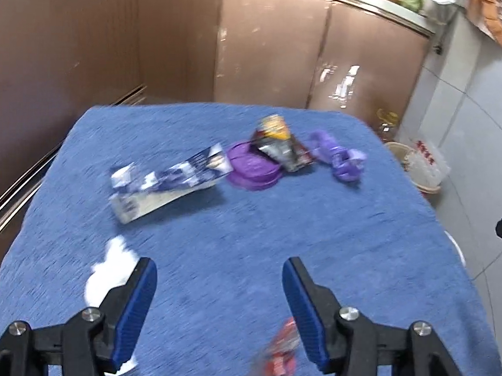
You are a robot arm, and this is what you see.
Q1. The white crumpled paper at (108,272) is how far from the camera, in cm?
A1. ~20.8 centimetres

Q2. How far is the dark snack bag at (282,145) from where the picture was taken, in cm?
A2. ~34.1 centimetres

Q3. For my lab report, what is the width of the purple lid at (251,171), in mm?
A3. ~76 millimetres

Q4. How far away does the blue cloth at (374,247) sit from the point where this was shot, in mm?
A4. ~281 millimetres

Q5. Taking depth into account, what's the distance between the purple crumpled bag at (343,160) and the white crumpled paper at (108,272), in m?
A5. ~0.336 metres

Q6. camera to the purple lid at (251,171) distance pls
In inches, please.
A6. ~13.1 inches

